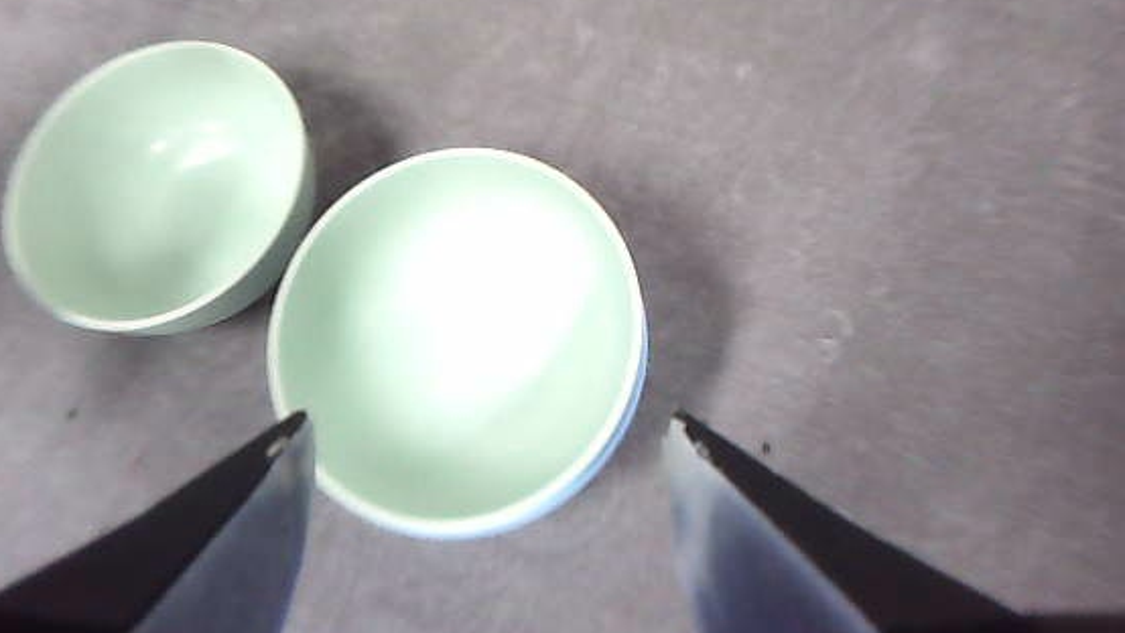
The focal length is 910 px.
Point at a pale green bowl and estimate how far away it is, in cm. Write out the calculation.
Position in the image: (157, 209)
Edges: (9, 188), (311, 188)
Span in pixels = 311 - 9 = 302 px
Physical span ≈ 13.2 cm
Distance = focal length · physical span / span in pixels = 910 · 13.2 / 302 = 39.8 cm
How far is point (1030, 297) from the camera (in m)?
0.34
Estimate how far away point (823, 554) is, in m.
0.09
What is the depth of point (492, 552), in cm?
35.4
